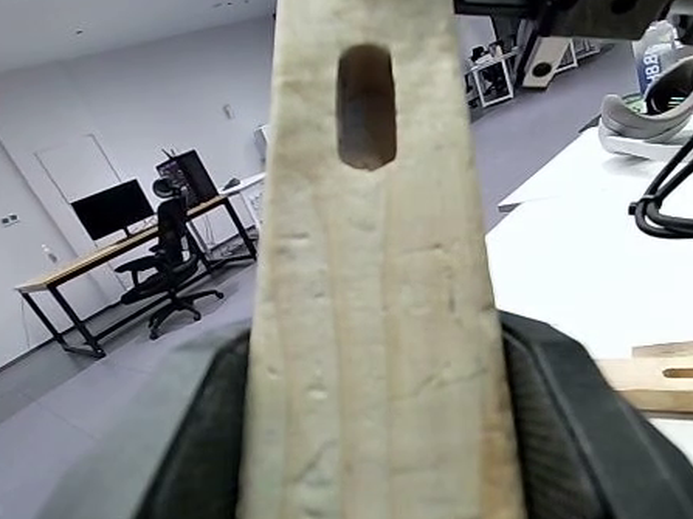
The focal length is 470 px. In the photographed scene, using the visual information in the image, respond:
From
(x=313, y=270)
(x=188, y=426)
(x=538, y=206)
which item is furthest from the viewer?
(x=538, y=206)

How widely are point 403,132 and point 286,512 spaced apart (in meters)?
0.069

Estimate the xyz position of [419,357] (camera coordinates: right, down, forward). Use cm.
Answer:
(1.2, 1.6, 7.4)

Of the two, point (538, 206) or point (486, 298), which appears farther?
point (538, 206)

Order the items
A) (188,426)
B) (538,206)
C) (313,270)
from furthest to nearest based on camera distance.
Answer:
(538,206), (313,270), (188,426)

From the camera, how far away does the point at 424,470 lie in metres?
0.066

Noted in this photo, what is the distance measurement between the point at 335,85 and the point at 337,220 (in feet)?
0.097

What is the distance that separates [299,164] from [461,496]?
0.062 m

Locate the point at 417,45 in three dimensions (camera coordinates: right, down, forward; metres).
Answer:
(0.014, -0.043, 0.099)

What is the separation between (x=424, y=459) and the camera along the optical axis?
0.219 feet

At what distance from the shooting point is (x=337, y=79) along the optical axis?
0.318ft

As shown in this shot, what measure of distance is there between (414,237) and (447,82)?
34 millimetres

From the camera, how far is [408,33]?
0.101 metres

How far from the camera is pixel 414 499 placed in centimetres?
6.5

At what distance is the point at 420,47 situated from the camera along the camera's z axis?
3.90 inches

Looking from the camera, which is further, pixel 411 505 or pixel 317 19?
pixel 317 19

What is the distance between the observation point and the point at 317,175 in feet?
0.289

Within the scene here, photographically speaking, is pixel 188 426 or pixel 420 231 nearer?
pixel 188 426

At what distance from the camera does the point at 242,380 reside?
0.074 metres

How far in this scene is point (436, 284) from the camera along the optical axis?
7.8 centimetres

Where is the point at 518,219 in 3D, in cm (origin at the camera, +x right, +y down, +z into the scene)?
(25.4, -5.8, 70.6)
